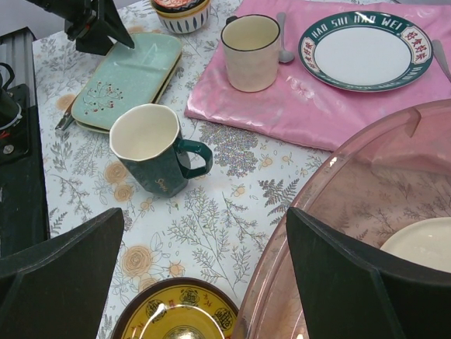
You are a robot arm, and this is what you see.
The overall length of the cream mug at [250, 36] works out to five inches.
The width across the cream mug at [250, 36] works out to three inches.
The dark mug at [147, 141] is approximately three inches in width.
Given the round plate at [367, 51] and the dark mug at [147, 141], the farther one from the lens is the round plate.
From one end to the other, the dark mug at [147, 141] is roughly four inches.
